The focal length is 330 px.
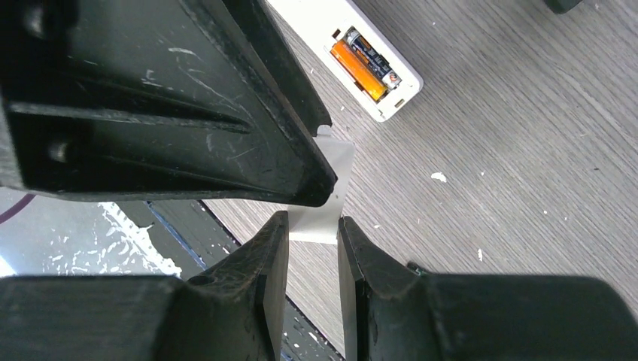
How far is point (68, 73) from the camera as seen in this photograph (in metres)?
0.073

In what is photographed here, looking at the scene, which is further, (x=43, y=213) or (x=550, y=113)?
(x=43, y=213)

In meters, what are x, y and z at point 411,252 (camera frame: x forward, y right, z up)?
(0.253, 0.071, -0.055)

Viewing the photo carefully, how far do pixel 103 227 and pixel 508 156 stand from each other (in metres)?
0.448

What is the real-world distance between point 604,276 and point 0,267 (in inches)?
32.20

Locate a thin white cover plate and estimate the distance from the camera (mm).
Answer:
[319, 229], 147 mm

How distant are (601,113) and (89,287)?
234 mm

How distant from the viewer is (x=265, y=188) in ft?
0.330

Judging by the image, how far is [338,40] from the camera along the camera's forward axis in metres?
0.201

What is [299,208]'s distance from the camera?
0.140 m

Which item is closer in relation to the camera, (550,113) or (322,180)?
(322,180)

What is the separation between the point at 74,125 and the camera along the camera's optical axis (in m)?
0.080

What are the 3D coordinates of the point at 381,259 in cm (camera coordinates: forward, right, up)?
(9.0, 1.7, -2.1)

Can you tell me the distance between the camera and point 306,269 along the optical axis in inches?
11.87

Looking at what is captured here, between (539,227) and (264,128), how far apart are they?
8.03 inches

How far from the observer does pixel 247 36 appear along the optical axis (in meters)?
0.108

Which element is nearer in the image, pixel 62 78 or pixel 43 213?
pixel 62 78

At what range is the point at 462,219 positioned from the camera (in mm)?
228
